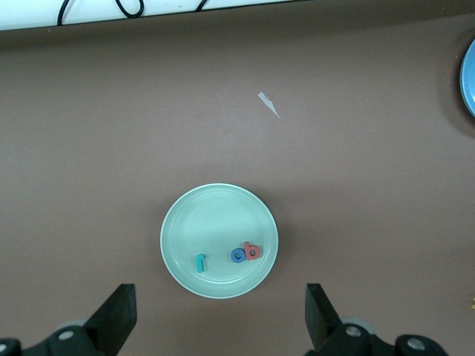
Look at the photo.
How much further along its pointing direction must the tool tip go to reach the level of the green plate at column 215, row 212? [cm]
approx. 33.5 cm

Given the gripper's current pointing direction, how far ahead of the fingertips is the paper scrap at column 269, row 104? [cm]
approx. 33.8 cm

How far should you strafe to line up with the paper scrap at column 269, row 104? [cm]
right by 5.9 cm

Does the end effector need a leftward or rightward shift to align with the green plate at column 215, row 212?
left

how far is the paper scrap at column 269, row 104 off the gripper line vertically in the hand cam
[cm]
up by 16.4 cm

